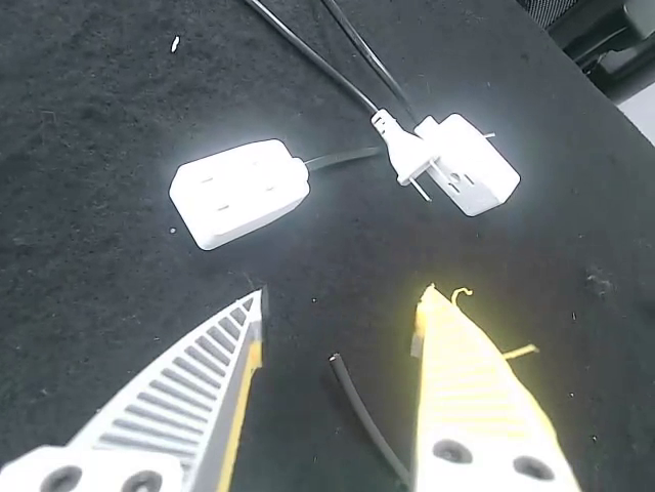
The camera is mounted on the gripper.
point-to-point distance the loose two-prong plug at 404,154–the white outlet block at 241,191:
90 mm.
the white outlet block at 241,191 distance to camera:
178 mm.
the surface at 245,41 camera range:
230 mm.
